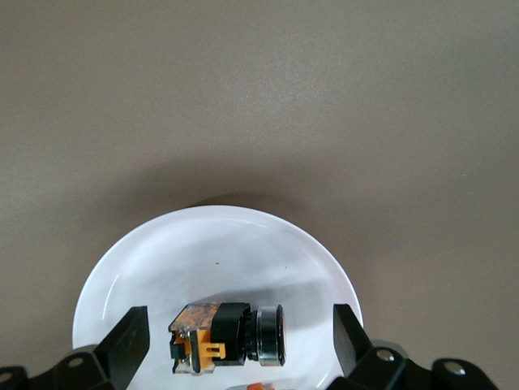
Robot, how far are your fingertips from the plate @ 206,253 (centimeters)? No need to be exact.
I'd put it at 6 cm.

